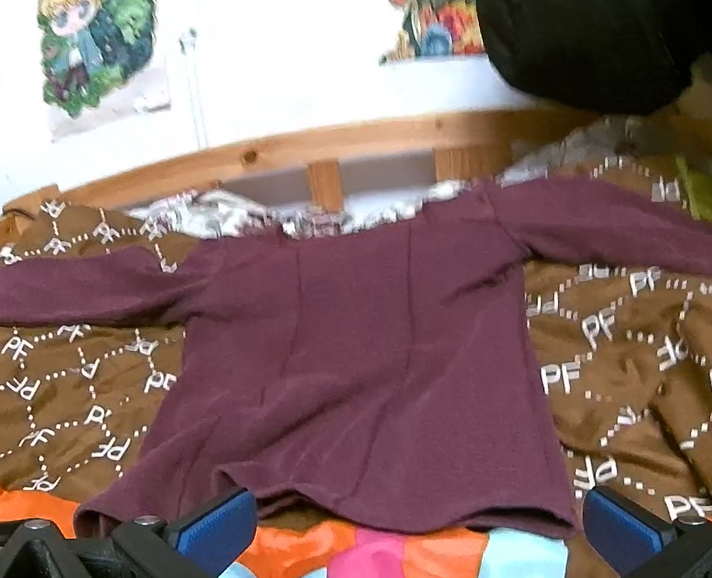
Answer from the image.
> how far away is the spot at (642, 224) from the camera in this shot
Approximately 44.4 cm.
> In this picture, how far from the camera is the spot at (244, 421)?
It's roughly 37.0 cm from the lens.
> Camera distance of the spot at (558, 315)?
Roughly 41.9 cm from the viewpoint.
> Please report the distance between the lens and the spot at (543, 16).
42.8 cm, roughly.
